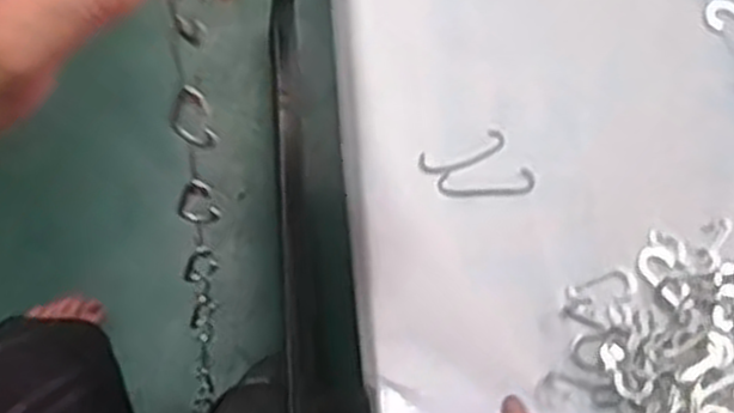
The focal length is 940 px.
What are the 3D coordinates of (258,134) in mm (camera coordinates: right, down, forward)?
(-160, -106, 1373)

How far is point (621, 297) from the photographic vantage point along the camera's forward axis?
53.1cm

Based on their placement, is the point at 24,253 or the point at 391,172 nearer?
the point at 391,172

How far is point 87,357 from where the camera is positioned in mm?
699

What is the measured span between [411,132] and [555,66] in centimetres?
9.9

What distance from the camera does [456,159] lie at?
54.8 cm

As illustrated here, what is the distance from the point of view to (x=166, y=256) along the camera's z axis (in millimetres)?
1338

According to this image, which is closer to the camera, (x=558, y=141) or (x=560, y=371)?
(x=560, y=371)

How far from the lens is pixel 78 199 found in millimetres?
1265

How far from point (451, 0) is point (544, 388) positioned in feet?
0.777

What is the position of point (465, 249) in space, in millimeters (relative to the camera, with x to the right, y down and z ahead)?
(53, 23, 534)

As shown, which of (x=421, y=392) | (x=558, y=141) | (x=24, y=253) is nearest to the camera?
(x=421, y=392)

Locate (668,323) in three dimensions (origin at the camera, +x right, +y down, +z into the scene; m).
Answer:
(0.154, 0.060, 0.521)

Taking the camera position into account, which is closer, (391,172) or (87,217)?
(391,172)

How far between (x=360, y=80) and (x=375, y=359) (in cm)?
16.4

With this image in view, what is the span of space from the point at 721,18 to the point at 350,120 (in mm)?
240

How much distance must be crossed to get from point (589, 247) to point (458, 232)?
0.237ft

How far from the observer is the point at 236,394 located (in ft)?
4.161

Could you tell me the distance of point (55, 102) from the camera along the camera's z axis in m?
1.202

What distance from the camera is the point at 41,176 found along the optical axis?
1231mm

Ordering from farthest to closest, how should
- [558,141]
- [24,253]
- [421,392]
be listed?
[24,253], [558,141], [421,392]

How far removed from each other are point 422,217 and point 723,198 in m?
0.171

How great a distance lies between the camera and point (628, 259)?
1.782ft
